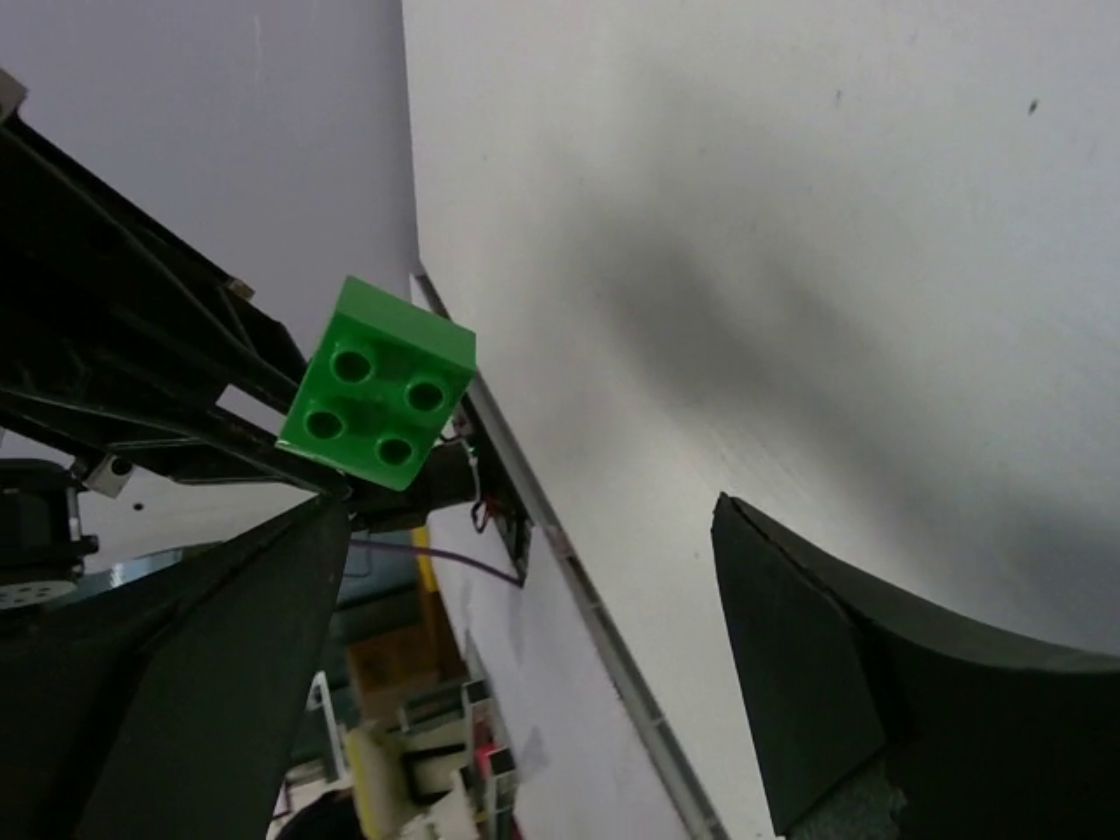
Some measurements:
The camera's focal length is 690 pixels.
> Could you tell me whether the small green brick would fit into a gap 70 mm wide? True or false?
true
